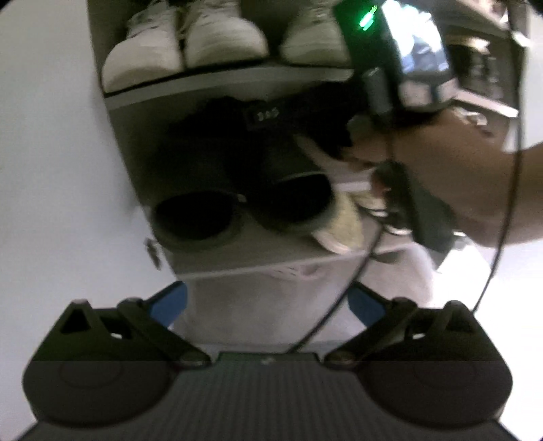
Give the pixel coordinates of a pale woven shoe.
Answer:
[343, 224]

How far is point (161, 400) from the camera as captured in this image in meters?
0.042

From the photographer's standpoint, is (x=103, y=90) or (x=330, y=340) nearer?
(x=103, y=90)

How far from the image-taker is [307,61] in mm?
248

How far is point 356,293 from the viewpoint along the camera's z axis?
0.123 metres

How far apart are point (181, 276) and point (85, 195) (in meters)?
0.332

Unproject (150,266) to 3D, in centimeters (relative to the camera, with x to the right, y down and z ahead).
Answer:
(-20.9, 6.9, 40.2)

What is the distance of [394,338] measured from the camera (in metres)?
0.074

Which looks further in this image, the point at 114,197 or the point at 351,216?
the point at 351,216

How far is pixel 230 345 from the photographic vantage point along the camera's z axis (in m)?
0.585

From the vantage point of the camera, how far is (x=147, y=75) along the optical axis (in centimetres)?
22.9

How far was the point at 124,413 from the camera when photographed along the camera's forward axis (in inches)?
1.40

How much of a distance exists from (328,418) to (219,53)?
0.300m

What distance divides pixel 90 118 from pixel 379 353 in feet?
1.105

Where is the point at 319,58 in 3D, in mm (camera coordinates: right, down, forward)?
(56, -194, 242)

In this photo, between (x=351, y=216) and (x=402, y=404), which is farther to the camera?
(x=351, y=216)

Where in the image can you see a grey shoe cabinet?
(136, 136)

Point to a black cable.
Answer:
(337, 303)

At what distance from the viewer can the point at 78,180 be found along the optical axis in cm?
21.0

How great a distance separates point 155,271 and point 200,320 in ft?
0.922
